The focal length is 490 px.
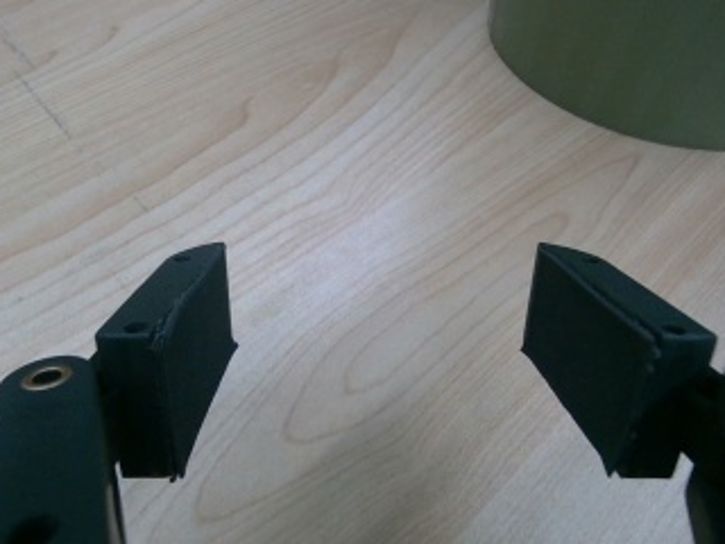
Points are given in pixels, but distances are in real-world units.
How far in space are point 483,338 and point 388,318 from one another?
0.030 metres

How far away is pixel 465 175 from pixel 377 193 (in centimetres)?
3.6

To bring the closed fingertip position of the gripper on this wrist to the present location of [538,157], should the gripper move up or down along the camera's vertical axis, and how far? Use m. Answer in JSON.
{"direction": "up", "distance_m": 0.054}

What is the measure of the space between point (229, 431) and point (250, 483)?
0.051ft

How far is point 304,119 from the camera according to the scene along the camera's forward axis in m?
0.211

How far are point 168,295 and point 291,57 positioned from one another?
0.620ft

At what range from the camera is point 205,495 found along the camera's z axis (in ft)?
0.419

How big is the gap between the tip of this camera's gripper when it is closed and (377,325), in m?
0.044

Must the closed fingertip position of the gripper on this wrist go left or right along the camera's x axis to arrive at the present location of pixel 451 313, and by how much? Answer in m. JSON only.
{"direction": "right", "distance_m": 0.024}

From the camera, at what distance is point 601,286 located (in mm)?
85

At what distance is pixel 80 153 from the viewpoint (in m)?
0.196

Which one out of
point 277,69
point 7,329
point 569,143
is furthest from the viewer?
point 277,69

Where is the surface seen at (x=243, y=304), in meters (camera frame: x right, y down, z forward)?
(-0.039, 0.011, 0.160)

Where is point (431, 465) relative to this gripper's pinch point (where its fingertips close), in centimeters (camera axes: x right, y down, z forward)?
(1.4, 4.5, 2.0)

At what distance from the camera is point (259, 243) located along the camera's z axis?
6.82 inches

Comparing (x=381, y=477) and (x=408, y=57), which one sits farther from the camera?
(x=408, y=57)

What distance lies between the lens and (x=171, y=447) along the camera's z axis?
0.074m

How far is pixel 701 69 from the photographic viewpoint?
180mm

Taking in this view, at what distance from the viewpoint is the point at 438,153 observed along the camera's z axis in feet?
0.662

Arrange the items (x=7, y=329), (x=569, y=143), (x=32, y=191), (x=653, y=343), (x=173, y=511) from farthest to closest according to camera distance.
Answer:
(x=569, y=143)
(x=32, y=191)
(x=7, y=329)
(x=173, y=511)
(x=653, y=343)

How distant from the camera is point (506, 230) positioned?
0.180 m

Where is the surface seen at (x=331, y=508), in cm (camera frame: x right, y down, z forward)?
(-0.8, 6.2, 12.7)

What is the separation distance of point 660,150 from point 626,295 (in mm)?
157

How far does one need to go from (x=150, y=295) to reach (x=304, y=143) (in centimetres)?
13.5

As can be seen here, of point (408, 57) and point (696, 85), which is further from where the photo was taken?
point (408, 57)

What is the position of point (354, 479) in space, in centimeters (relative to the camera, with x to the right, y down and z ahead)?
(-0.2, 5.6, 13.1)

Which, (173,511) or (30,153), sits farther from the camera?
(30,153)
